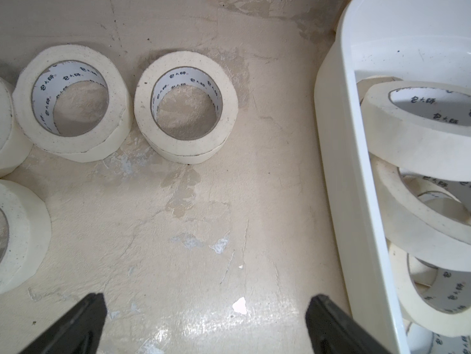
Does nudging the art tape roll @ (62, 65) on its left side, as the camera sees it, move it farther or closer, relative to the masking tape roll @ (182, 68)?
closer
After a 180-degree roll of the camera about its lens axis, is the art tape roll @ (62, 65) pictured to the right or left of the masking tape roll @ (182, 68)?
right
